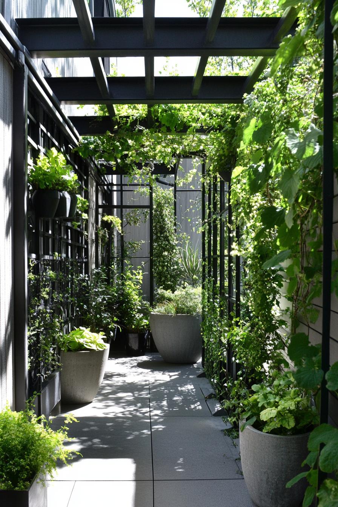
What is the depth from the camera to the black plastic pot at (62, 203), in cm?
354.1
